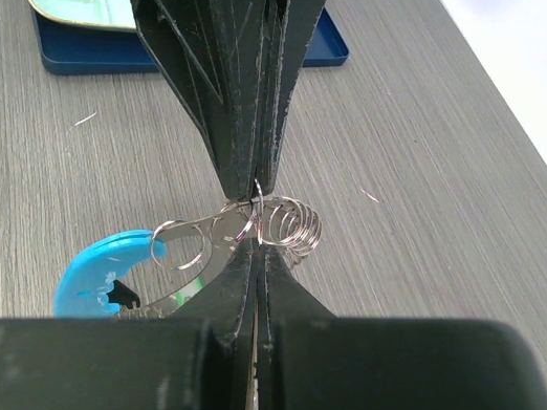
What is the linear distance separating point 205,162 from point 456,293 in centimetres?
28.4

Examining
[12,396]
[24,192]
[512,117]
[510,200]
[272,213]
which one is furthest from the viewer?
[512,117]

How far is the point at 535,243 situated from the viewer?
0.498 meters

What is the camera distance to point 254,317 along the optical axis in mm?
84

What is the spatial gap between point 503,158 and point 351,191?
0.265 meters

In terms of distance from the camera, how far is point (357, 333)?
3.4cm

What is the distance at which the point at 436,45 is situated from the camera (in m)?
0.643

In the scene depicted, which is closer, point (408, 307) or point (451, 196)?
point (408, 307)

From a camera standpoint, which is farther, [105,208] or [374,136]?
[374,136]

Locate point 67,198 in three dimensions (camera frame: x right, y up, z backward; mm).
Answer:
(-167, 5, -328)

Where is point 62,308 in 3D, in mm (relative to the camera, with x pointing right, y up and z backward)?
(-98, -48, -187)

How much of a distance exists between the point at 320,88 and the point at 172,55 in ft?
1.204

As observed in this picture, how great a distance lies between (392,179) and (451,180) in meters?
0.089

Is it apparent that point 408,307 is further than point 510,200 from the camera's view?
No

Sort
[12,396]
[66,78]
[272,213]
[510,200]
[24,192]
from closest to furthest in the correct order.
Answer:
[12,396] < [272,213] < [24,192] < [66,78] < [510,200]

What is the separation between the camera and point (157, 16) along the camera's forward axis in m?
0.149

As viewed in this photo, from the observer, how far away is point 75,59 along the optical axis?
39.1 cm

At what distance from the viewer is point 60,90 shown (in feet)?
1.225

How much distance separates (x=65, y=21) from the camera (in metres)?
0.376

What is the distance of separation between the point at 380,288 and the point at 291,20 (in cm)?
31.7

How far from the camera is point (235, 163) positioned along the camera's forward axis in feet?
0.473

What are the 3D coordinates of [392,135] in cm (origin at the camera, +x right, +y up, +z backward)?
(14.5, 8.4, -50.3)
